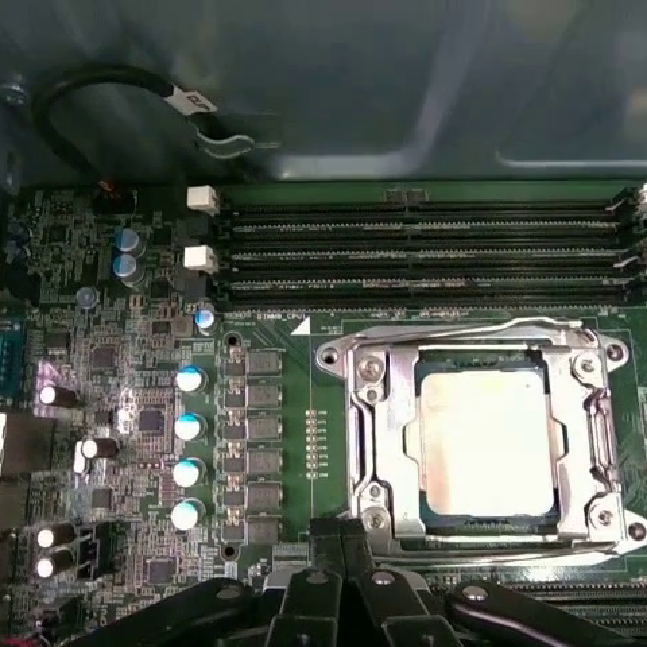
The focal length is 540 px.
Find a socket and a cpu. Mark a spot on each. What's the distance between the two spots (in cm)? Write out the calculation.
Socket: at (605, 446), depth ≈ 16.5 cm
Cpu: at (484, 442), depth ≈ 16.3 cm
Gap in the image plane ≈ 3.9 cm
Depth gap = 16.5 − 16.3 = 0.2 cm
Distance = √(gap in the image plane² + depth gap²) = √(3.9² + 0.2²) = 3.9 cm
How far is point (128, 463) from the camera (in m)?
0.170
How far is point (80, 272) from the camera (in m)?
0.183
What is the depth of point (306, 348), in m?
0.177
